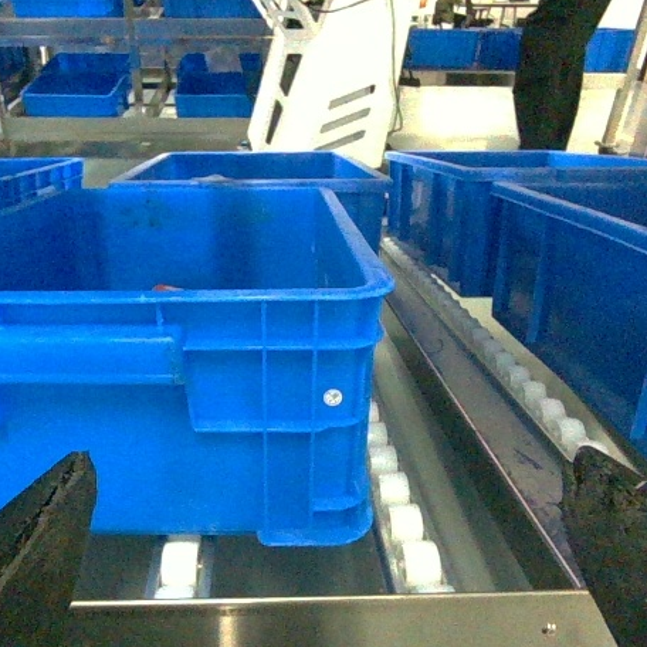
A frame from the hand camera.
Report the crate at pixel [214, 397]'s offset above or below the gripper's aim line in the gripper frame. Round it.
Down 11 cm

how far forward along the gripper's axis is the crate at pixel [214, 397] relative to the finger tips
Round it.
17 cm

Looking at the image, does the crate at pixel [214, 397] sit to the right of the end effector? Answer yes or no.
No

